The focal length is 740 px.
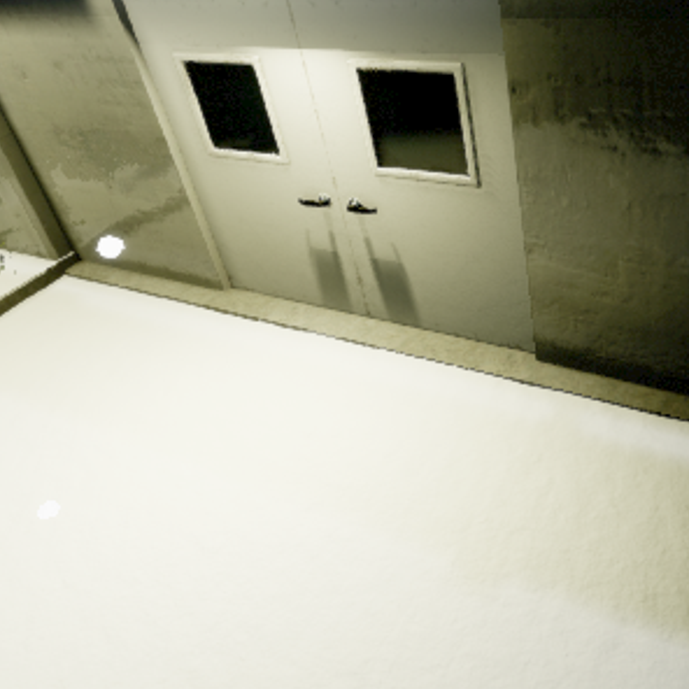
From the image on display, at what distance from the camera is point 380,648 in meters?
3.79

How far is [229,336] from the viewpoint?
639 centimetres

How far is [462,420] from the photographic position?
491cm

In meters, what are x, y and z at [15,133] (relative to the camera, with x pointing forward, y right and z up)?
(7.27, -2.86, 1.91)

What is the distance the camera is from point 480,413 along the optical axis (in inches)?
193

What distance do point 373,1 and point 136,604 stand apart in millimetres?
3632

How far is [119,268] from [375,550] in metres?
4.54

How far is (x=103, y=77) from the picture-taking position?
6.04 meters

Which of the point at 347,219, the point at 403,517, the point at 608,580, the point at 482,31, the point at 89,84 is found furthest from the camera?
the point at 89,84

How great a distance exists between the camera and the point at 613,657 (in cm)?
341

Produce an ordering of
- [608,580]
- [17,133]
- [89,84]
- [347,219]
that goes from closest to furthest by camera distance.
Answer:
[608,580]
[347,219]
[89,84]
[17,133]

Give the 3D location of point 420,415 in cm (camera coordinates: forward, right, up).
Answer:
(505, 54, -47)

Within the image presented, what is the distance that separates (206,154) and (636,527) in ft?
13.7

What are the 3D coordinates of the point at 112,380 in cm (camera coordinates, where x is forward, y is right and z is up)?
(625, -172, -26)

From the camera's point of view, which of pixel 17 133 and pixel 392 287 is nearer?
pixel 392 287

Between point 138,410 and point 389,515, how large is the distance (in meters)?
2.30

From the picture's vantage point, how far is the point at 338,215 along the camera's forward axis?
5547 millimetres

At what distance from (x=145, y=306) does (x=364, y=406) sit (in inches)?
107

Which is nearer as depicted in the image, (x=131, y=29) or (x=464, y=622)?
(x=464, y=622)

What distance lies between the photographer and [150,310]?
700 centimetres

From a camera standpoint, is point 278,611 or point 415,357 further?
point 415,357

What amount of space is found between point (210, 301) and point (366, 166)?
2311 millimetres

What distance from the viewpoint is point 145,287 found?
7.29 metres
